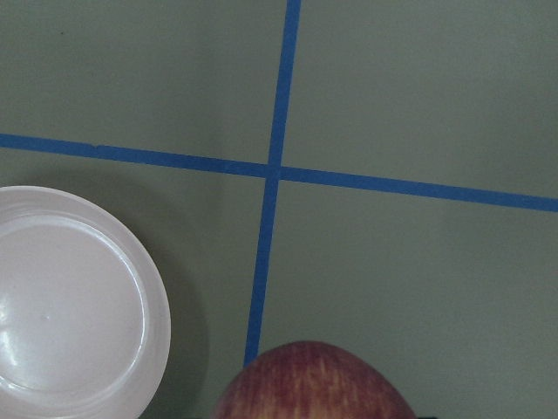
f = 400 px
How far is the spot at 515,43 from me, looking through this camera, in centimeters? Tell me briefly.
Maybe 29.9 cm.
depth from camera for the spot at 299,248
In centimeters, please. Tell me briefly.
31.0 cm from the camera.
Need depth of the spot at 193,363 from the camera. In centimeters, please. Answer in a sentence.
I'd say 31.6 cm.
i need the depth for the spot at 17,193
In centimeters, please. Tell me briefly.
Roughly 28.0 cm.
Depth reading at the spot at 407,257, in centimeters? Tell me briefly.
About 31.1 cm.
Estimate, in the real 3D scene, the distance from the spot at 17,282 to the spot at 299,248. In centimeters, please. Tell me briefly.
Close to 21.5 cm.
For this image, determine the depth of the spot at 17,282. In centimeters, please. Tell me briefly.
Depth: 30.4 cm.
